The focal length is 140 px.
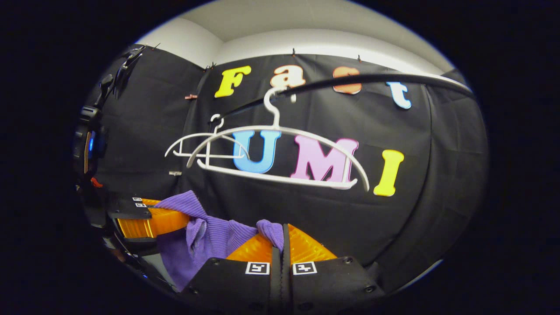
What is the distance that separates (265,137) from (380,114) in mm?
721

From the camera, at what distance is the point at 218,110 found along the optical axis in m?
0.88

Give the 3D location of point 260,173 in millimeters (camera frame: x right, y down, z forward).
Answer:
(-122, 84, 823)

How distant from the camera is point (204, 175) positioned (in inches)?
36.48

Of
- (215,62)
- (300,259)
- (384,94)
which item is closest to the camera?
(300,259)

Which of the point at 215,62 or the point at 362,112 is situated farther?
the point at 215,62

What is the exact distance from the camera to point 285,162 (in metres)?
0.79

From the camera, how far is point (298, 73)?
749 mm

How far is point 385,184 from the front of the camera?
640 millimetres

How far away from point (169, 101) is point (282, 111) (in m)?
0.97

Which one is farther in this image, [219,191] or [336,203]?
[219,191]

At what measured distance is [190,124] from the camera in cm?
92.4

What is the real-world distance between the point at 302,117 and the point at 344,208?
0.64 meters

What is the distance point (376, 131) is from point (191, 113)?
4.369 feet

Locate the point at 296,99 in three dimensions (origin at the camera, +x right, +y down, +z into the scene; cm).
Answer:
(9.4, -41.5, 75.5)

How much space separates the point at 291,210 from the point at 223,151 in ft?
2.06

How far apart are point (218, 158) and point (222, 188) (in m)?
0.24

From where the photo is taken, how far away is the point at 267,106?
239mm

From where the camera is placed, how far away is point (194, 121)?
0.93 meters

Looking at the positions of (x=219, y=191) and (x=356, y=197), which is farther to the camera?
(x=219, y=191)

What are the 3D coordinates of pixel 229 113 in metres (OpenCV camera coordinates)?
(-0.158, -0.168, 0.389)

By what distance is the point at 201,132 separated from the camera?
93.4cm

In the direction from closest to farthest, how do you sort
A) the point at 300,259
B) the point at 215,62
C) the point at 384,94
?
the point at 300,259
the point at 384,94
the point at 215,62
